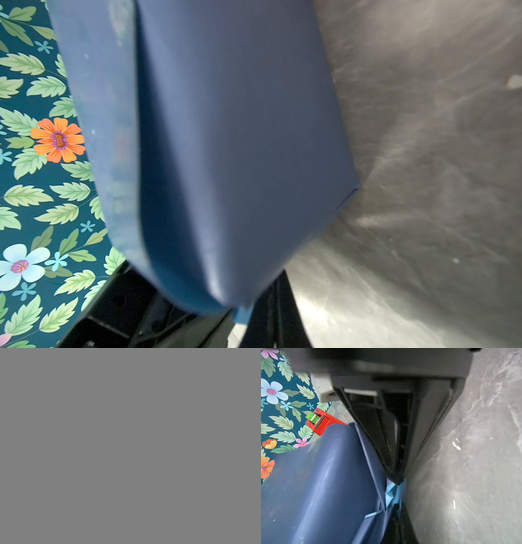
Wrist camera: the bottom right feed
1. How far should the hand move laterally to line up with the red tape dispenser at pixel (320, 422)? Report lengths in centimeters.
Left by 16.8 centimeters.
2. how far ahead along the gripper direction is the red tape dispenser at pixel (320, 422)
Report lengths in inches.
6.8 inches.
